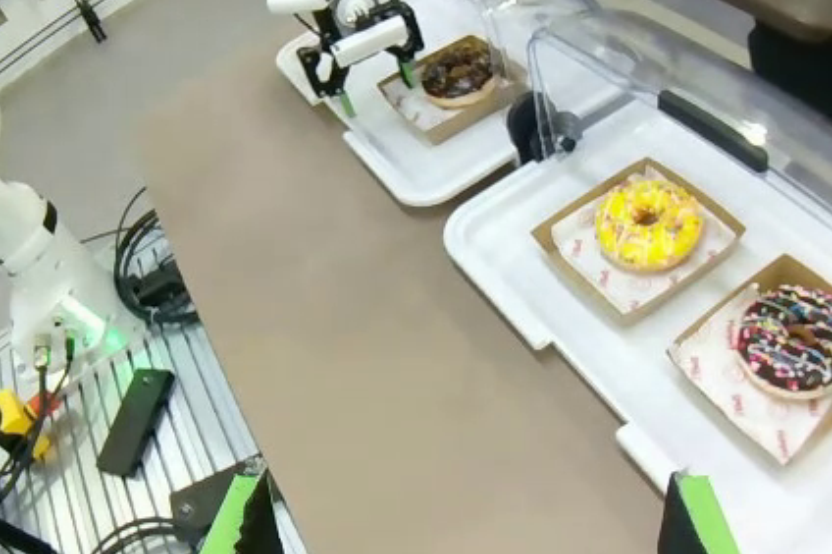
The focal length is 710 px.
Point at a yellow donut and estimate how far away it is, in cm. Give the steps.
Position in the image: (648, 217)
Opposite edges: (595, 224), (701, 224)
Span in the image = 701 - 595 = 106 px
Real span ≈ 9.4 cm
Distance from the camera = focal length * real span / span in the image = 710 * 9.4 / 106 = 63.0 cm
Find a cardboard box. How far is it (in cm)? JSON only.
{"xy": [781, 427], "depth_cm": 47.5}
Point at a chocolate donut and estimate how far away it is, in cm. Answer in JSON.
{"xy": [795, 334], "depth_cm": 48.5}
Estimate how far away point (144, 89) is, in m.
2.896
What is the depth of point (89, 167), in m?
2.621
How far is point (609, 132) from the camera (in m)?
0.705
